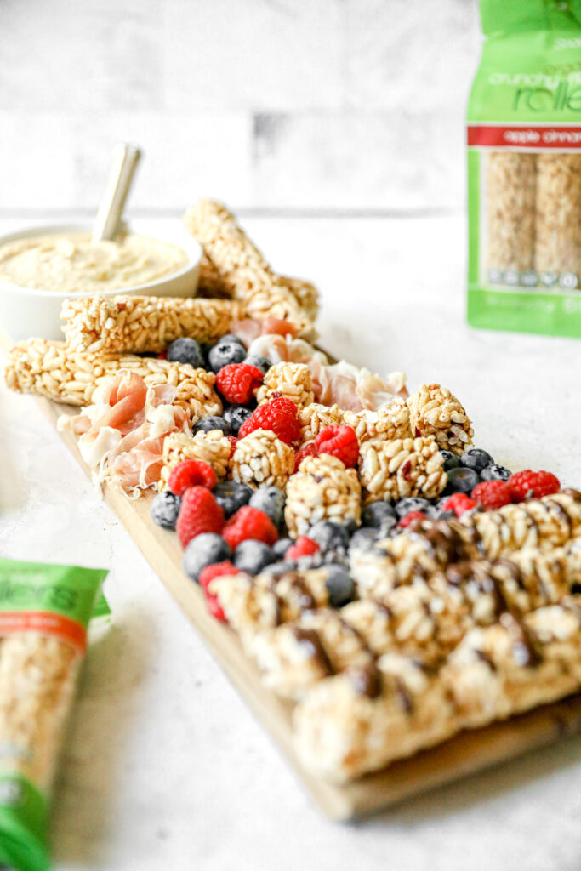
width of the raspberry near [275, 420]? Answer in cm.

1.9cm

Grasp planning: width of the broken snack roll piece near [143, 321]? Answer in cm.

2.6cm

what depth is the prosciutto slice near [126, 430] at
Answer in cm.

60.5cm

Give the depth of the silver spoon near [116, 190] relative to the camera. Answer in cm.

72.8cm

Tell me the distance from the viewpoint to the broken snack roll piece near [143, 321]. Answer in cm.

65.1cm

